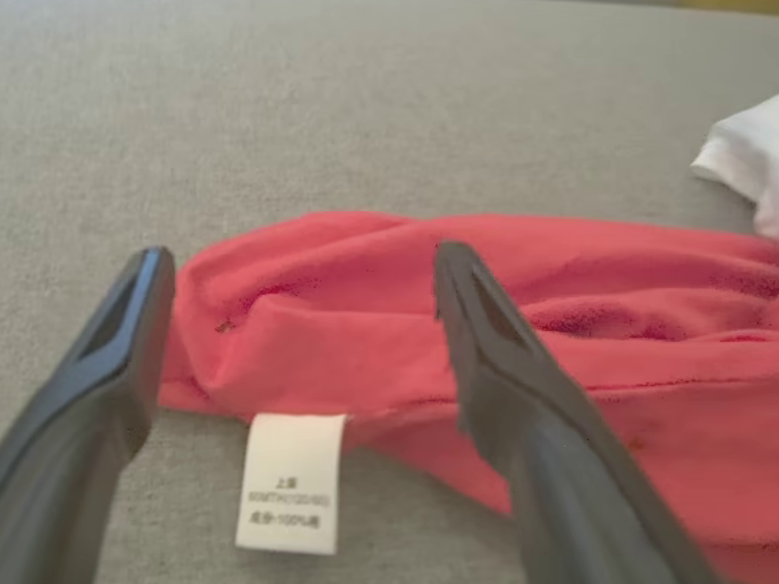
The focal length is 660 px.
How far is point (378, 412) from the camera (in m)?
0.161
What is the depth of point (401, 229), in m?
0.194
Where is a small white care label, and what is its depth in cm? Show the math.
Position in the image: (291, 501)
Edges: (285, 551), (294, 416)
Size in the image = √((294 - 285)² + (551 - 416)²) = 135 px
Physical size ≈ 3.0 cm
Depth = focal length · physical size / size in the image = 660 · 3.0 / 135 = 14.7 cm
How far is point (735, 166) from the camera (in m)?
0.271
